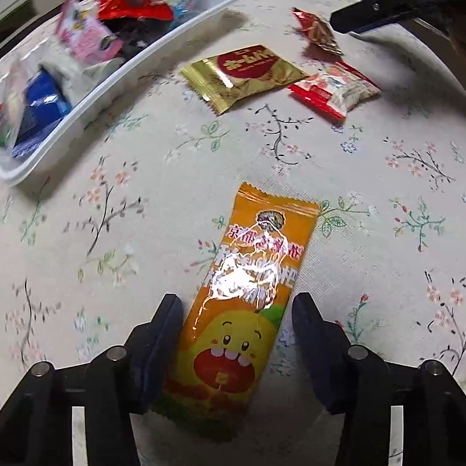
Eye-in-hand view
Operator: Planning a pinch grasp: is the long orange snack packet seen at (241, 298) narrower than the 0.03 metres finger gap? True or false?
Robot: False.
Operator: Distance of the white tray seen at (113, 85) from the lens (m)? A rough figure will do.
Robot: ~0.16 metres.
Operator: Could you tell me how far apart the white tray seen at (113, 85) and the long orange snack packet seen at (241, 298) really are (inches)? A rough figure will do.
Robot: ~7 inches.
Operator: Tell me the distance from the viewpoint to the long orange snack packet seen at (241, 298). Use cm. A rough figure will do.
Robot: ~12 centimetres.
